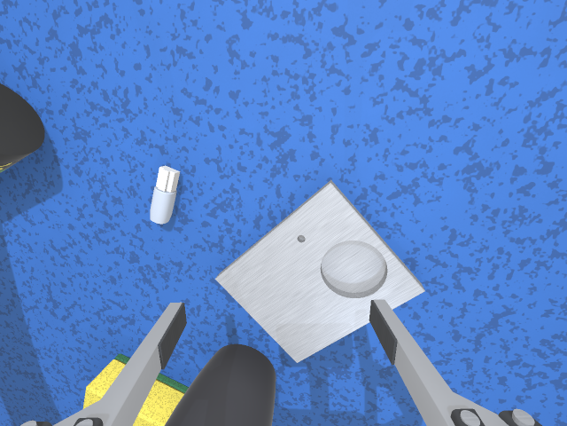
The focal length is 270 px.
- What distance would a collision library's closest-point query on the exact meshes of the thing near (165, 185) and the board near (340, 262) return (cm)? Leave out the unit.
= 5.5
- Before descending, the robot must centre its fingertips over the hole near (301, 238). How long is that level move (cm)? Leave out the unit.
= 1.8
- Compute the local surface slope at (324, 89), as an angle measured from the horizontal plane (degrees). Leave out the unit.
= 0
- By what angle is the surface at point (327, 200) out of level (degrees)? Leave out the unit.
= 0
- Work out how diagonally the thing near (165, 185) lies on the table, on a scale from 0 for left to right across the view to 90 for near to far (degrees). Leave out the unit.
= 70
